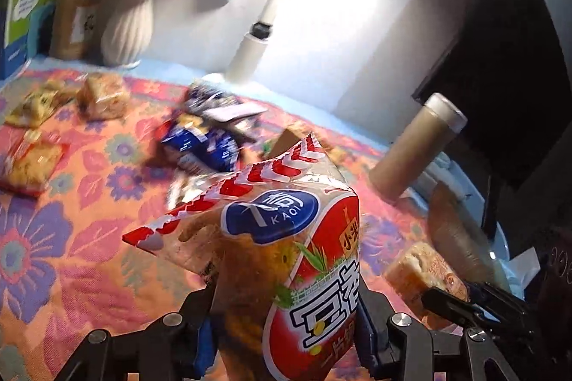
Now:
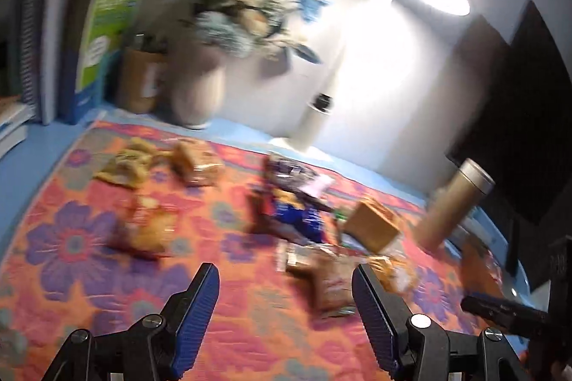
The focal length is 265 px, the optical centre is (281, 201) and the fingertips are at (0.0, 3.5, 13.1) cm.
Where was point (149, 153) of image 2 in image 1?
[55, 91]
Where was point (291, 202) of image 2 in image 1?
[192, 127]
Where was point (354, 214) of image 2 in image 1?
[277, 142]
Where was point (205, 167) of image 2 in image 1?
[107, 98]
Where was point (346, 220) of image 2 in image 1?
[270, 151]
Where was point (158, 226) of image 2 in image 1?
[32, 159]
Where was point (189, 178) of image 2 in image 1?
[90, 112]
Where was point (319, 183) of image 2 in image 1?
[238, 108]
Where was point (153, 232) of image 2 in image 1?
[27, 166]
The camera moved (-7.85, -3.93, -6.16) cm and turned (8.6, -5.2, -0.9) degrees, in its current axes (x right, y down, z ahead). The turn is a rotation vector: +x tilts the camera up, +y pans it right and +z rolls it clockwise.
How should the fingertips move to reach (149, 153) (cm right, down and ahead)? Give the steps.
In image 1: (55, 91)
Lens distortion: too large to triangulate
Depth by eye ≈ 31.3 cm
Right of the camera ≈ -17.4 cm
Down from the camera ≈ -6.3 cm
Offset = (right, down, depth) − fingertips = (-17.4, -6.3, 31.3) − (0.0, 3.5, 13.1) = (-17.4, -9.8, 18.2) cm
Between the fingers? no
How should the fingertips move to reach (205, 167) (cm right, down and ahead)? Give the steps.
In image 1: (107, 98)
Lens distortion: too large to triangulate
Depth by eye ≈ 33.3 cm
Right of the camera ≈ -9.9 cm
Down from the camera ≈ -4.4 cm
Offset = (right, down, depth) − fingertips = (-9.9, -4.4, 33.3) − (0.0, 3.5, 13.1) = (-9.9, -7.9, 20.2) cm
Between the fingers? no
